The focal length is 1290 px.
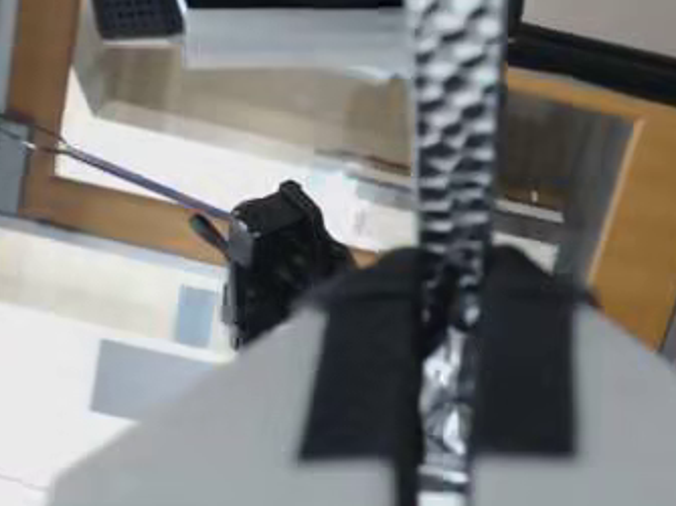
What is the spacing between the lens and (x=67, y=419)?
4.878 m

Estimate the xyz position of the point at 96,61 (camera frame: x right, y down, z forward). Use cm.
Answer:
(-80.5, -63.9, 440.5)

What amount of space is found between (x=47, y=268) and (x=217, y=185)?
2.301ft

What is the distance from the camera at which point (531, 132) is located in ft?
14.125

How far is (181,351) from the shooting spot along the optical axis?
476.0 cm

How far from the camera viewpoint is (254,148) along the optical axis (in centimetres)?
446.3

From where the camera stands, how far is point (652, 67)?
0.709 meters

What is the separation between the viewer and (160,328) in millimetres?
4744

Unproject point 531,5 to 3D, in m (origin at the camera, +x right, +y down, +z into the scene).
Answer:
(0.109, -0.140, 0.726)

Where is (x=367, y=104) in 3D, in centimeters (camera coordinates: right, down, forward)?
(10.0, -50.0, 435.4)

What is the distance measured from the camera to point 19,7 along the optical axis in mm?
4302

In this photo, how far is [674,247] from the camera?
4.177m

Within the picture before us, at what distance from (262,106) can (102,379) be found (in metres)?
1.211

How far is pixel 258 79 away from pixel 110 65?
498mm

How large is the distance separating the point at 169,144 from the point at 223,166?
20.0 centimetres

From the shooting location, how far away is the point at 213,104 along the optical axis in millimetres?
4418
